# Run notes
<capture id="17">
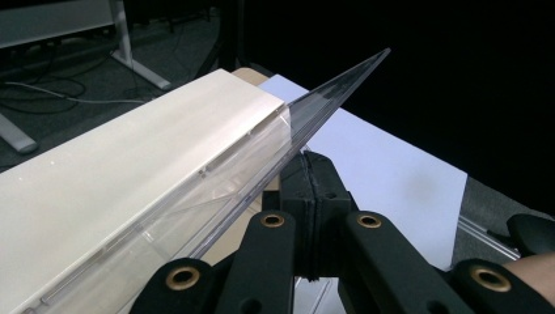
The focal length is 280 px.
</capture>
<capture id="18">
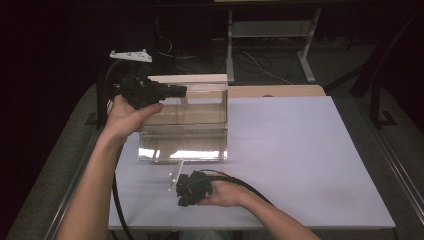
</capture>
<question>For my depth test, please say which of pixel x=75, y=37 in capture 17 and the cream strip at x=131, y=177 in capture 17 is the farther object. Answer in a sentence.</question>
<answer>It would be pixel x=75, y=37 in capture 17.</answer>
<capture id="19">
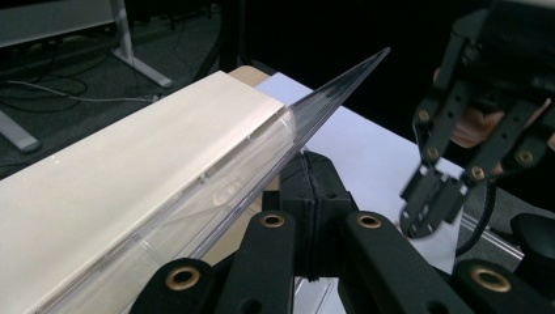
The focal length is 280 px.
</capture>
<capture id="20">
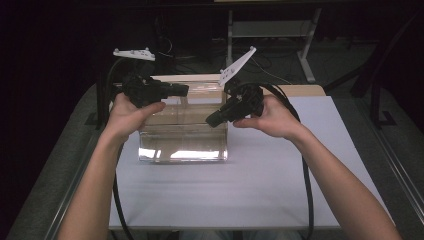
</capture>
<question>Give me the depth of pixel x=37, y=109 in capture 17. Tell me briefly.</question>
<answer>About 1473 millimeters from the camera.</answer>
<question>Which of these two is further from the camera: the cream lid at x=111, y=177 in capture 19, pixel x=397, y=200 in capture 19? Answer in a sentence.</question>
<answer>The farther one is pixel x=397, y=200 in capture 19.</answer>
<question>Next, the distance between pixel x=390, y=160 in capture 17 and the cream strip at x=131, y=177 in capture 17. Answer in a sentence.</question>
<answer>That's roughly 558 millimeters.</answer>
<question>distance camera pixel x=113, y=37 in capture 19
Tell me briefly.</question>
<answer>Approximately 2078 millimeters.</answer>
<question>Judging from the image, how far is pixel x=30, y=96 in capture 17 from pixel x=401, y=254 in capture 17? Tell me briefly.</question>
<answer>Somewhere around 2029 millimeters.</answer>
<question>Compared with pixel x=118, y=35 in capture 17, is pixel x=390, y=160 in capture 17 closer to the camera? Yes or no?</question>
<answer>Yes.</answer>
